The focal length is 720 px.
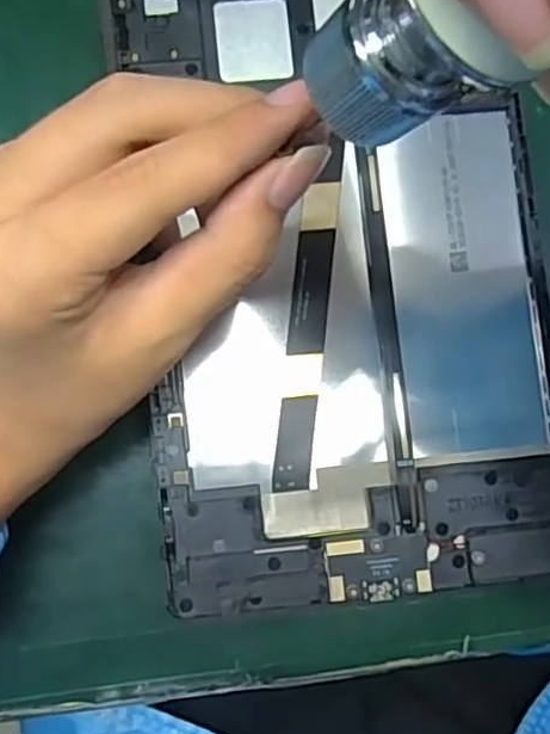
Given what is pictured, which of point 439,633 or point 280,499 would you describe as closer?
point 280,499

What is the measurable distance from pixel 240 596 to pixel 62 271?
5.64 inches

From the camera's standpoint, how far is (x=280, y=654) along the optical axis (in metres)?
0.281

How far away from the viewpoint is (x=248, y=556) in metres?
0.257

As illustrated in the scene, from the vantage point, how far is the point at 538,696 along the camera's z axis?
434mm

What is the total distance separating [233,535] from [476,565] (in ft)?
0.288

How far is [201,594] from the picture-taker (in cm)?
25.3

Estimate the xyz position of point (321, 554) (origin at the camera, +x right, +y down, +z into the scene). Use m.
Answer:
(0.016, 0.067, 0.260)

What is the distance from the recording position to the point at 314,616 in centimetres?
28.5

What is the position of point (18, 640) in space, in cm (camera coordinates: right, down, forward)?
(-10.0, 10.7, 27.3)

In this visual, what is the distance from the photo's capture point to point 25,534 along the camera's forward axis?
0.918 feet

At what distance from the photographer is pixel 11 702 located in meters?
0.268

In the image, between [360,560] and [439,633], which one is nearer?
[360,560]

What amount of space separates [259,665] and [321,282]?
5.87 inches

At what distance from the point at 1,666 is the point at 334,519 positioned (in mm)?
140

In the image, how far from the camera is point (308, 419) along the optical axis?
26.6 cm

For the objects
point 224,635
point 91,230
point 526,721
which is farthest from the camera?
point 526,721

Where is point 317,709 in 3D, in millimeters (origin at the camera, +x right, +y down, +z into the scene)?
(22, 182, 384)

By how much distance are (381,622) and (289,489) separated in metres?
0.071

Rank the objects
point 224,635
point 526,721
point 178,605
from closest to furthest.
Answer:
point 178,605 < point 224,635 < point 526,721

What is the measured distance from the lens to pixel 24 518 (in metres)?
0.280

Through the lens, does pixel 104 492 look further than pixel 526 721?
No

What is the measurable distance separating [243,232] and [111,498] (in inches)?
5.88
